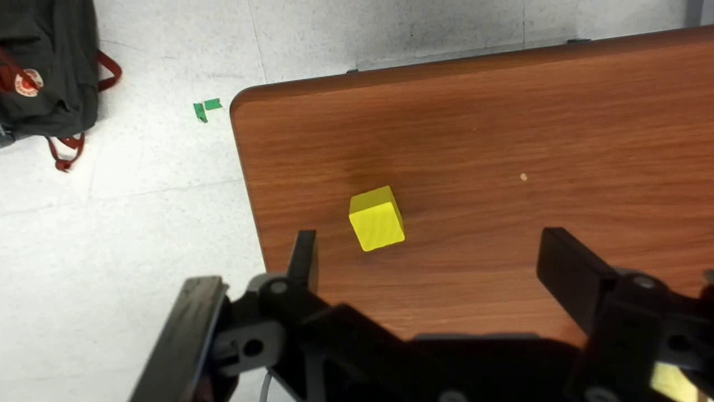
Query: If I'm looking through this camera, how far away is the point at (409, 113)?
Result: 25.9 cm
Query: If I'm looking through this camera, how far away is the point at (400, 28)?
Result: 90.8 cm
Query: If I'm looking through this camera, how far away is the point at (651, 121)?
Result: 25.3 cm
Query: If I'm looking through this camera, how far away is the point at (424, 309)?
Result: 32.1 cm
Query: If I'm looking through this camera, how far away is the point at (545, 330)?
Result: 32.4 cm
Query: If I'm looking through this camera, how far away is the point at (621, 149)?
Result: 26.0 cm
